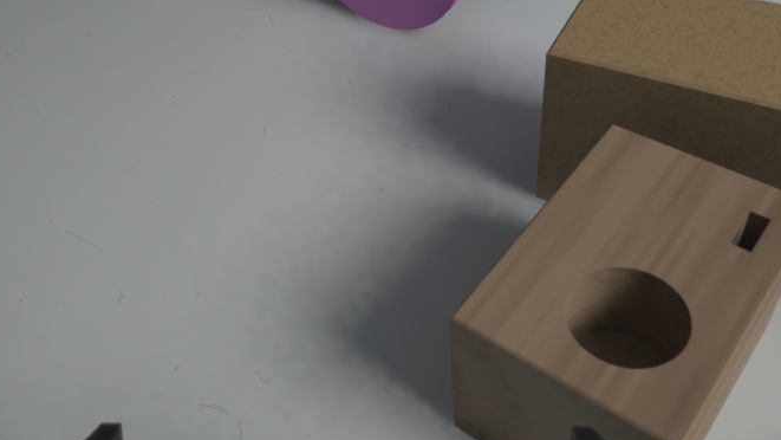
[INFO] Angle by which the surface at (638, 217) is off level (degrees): 0
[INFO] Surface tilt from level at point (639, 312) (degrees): 90
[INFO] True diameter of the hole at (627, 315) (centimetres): 2.2
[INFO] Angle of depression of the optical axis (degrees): 49
